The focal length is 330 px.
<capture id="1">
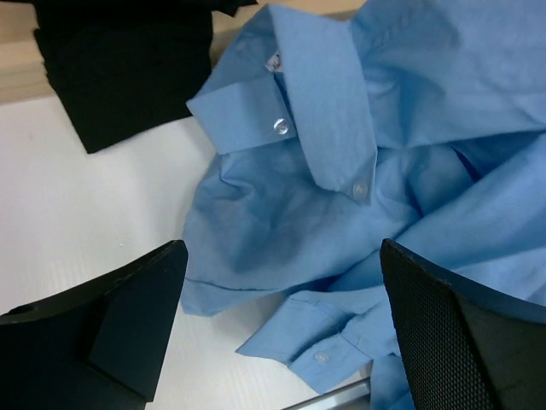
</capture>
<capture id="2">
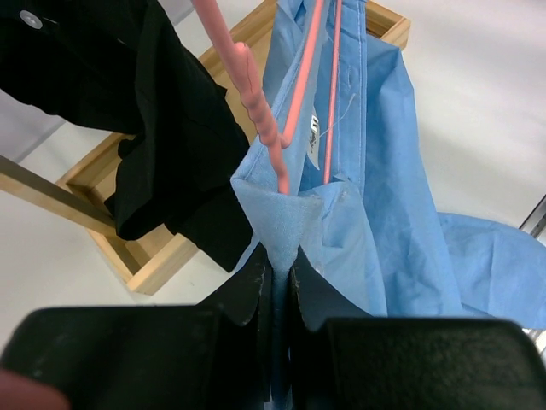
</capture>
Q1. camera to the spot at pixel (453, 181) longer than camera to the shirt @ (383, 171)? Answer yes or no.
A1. Yes

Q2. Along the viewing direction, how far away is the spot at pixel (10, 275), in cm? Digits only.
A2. 53.2

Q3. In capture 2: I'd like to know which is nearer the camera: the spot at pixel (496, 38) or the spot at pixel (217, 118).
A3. spot at pixel (217, 118)

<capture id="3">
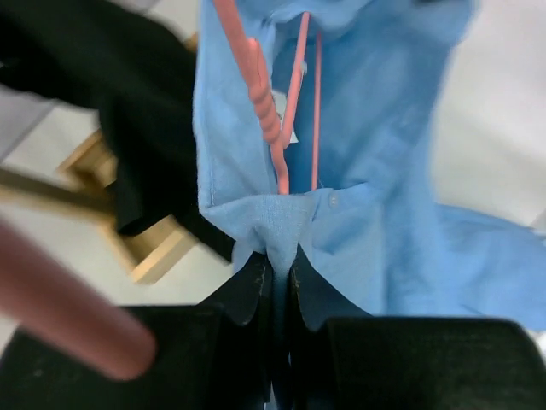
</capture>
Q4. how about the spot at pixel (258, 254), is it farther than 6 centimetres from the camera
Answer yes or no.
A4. Yes

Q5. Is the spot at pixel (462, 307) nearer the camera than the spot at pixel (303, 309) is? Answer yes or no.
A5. No

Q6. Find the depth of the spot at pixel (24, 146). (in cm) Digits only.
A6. 61.6

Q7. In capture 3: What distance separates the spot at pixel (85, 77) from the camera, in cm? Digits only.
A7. 13.9

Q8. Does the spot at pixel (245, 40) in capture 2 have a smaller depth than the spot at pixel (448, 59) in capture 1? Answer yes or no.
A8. No

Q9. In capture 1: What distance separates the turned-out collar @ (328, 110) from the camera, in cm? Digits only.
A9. 19.8

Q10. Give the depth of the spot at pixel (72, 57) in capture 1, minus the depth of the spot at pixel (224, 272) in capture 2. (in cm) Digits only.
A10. -24.3

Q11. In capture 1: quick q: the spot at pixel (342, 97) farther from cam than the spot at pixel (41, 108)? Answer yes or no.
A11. No

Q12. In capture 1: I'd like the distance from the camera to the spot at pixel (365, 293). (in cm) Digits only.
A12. 21.6

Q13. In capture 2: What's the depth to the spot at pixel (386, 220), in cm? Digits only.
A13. 37.0

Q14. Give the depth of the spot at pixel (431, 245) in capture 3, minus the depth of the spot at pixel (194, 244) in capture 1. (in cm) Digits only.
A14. 14.9

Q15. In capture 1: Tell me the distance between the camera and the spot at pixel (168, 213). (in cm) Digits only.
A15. 27.9

